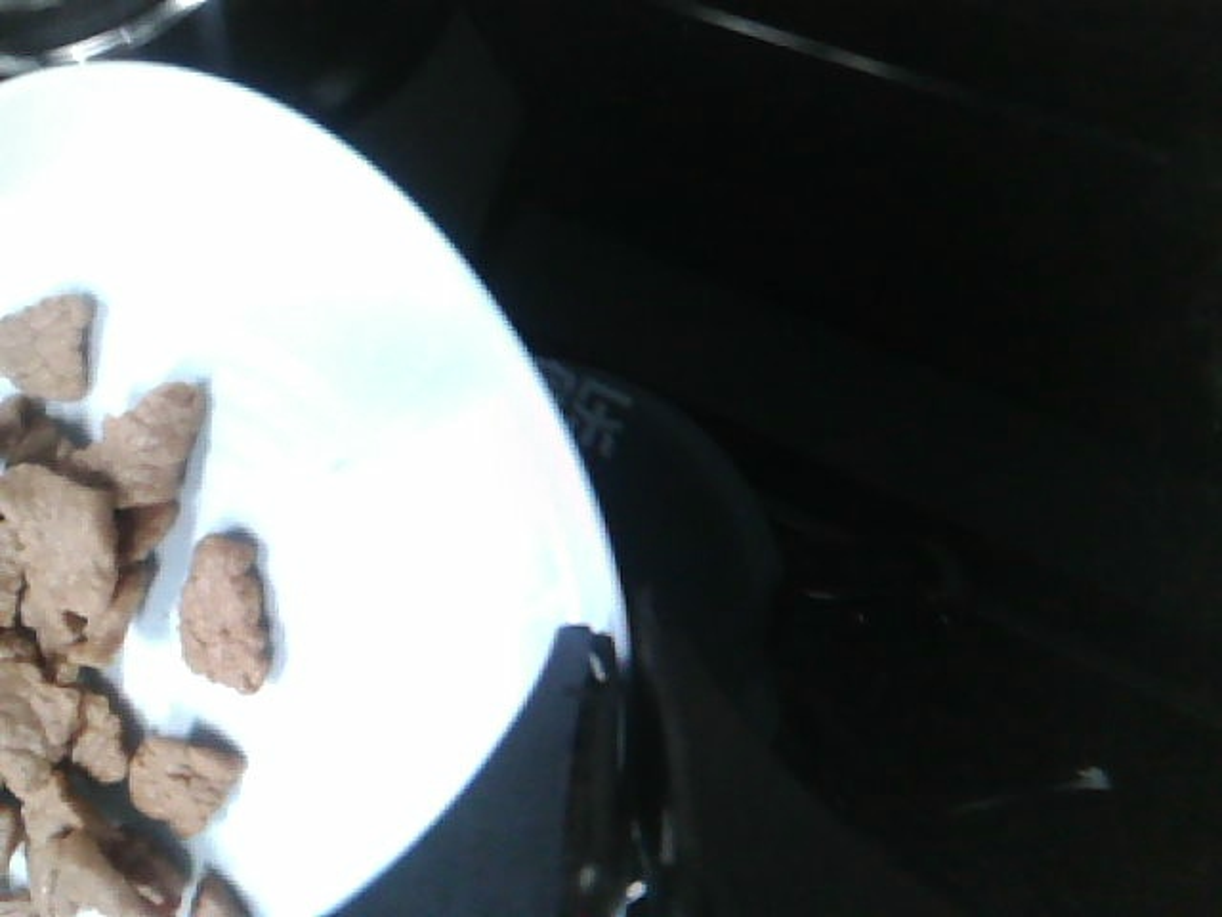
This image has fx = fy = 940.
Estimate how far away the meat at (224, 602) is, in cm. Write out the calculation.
Physical size ≈ 2.3 cm
Opposite edges: (224, 537), (224, 682)
Apparent size = 682 - 537 = 145 px
Depth = focal length × physical size / apparent size = 940 × 2.3 / 145 = 14.9 cm
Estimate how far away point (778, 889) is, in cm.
6.3
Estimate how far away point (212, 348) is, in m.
0.15
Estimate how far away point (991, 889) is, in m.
0.18
